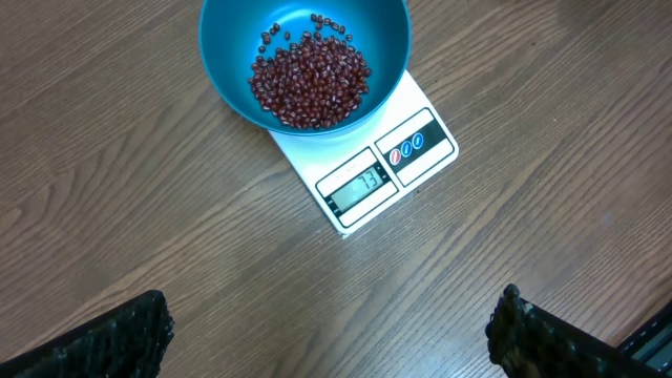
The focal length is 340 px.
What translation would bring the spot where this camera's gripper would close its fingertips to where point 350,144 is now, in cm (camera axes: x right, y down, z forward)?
(1.3, -7.9, 24.8)

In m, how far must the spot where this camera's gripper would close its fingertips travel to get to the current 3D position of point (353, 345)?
0.283

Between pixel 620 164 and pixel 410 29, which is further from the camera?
pixel 620 164

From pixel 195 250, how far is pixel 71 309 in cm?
13.6

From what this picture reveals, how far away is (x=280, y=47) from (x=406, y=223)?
218 mm

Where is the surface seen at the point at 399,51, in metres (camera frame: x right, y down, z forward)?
(0.053, -0.118, 0.290)

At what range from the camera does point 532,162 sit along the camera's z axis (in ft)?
1.224

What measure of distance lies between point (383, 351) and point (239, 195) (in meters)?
0.219

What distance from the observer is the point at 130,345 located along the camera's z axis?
0.260ft

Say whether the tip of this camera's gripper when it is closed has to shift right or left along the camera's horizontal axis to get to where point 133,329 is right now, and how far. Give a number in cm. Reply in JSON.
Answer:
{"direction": "left", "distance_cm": 4.7}

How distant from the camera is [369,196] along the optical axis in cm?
34.6

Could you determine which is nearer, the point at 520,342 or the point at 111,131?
the point at 520,342

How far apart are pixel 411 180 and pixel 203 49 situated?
0.223 metres

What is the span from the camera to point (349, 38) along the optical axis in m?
0.338

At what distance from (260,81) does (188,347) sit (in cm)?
27.3

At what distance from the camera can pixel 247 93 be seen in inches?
12.45

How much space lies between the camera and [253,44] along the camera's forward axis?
327 millimetres

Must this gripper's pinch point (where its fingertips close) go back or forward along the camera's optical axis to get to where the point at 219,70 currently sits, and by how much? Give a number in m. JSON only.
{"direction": "forward", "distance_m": 0.186}

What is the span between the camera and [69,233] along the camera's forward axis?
13.67 inches

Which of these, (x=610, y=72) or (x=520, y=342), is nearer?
(x=520, y=342)

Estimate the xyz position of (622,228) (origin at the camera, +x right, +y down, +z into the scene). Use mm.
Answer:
(312, 42, 370)

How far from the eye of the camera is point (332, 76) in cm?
31.7

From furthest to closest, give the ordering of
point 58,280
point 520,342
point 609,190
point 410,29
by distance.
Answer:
point 609,190 > point 58,280 > point 410,29 > point 520,342

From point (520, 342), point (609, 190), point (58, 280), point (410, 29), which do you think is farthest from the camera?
point (609, 190)

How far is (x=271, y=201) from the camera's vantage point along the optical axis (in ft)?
1.175

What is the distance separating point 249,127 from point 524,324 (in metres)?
0.329

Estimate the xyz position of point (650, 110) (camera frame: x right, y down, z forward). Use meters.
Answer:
(0.356, -0.090, 0.384)
